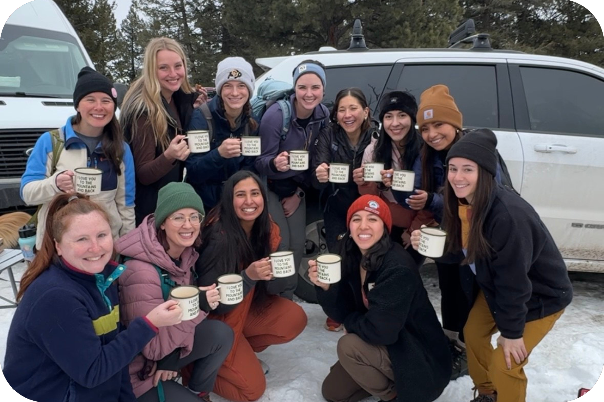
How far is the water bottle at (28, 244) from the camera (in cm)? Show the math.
Edge pixels: (27, 223), (26, 261)
Physical size ≈ 26.0 cm
Size in the image = √((27 - 26)² + (261 - 223)²) = 38 px
Focal length ≈ 450 px
Depth = focal length × physical size / size in the image = 450 × 26.0 / 38 = 307.9 cm
